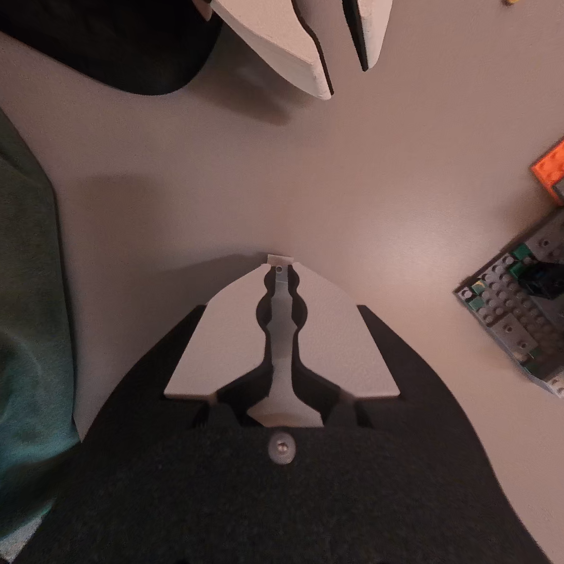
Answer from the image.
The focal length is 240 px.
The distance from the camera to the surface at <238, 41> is 14 centimeters.
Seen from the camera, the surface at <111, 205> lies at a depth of 16 centimeters.
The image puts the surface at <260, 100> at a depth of 14 centimeters.
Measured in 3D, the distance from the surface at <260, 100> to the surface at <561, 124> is 18 centimeters.
